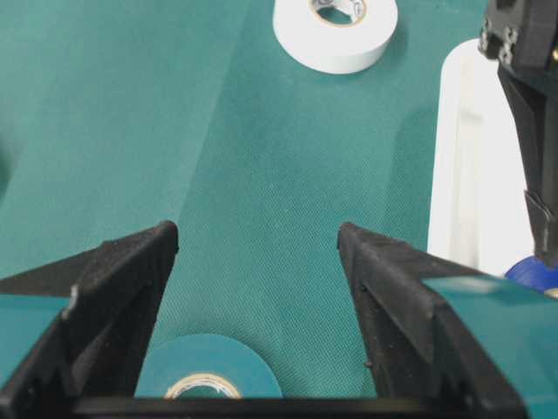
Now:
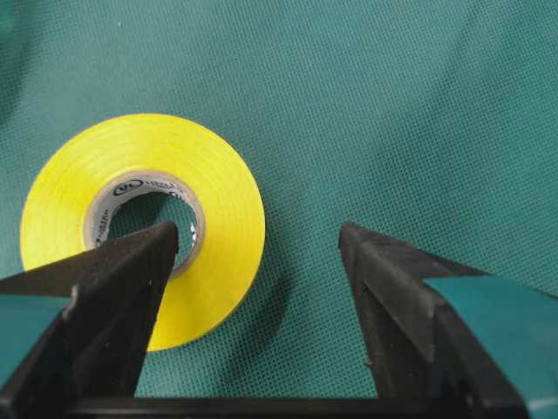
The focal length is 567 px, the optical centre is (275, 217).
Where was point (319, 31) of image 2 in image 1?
[24, 35]
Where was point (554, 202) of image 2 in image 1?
[180, 108]
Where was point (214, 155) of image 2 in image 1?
out of view
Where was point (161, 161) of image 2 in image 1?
out of view
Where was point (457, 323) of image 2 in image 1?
on the gripper
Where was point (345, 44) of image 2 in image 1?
[41, 40]
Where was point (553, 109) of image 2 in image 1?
[177, 59]
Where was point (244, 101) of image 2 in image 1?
out of view
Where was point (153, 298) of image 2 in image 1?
on the gripper
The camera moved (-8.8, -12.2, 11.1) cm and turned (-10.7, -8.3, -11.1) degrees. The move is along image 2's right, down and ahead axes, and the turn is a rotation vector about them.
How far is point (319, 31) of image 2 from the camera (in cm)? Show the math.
Same point in image 1: (24, 35)
Lens distortion: small
Corrected for the turn = (24, 35) rotated by (10.7, 8.3, 11.1) degrees = (150, -118)
Parallax in x = 150 − 319 = -169 px
Pixels from centre = 150 − 275 = -125 px
Depth = (focal length × move right − pixels from centre × move ahead) ÷ parallax = (567 × (-8.8) − (-125) × 11.1) ÷ (-169) = (-4989.6 − (-1387.5)) ÷ (-169) = -3602.1 ÷ (-169) = 21.3 cm
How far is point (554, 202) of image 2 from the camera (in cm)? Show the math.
Same point in image 1: (180, 108)
Lens distortion: small
Corrected for the turn = (180, 108) rotated by (10.7, 8.3, 11.1) degrees = (294, -14)
Parallax in x = 294 − 554 = -260 px
Pixels from centre = 294 − 275 = 19 px
Depth = (focal length × move right − pixels from centre × move ahead) ÷ parallax = (567 × (-8.8) − 19 × 11.1) ÷ (-260) = (-4989.6 − 210.9) ÷ (-260) = -5200.5 ÷ (-260) = 20.0 cm
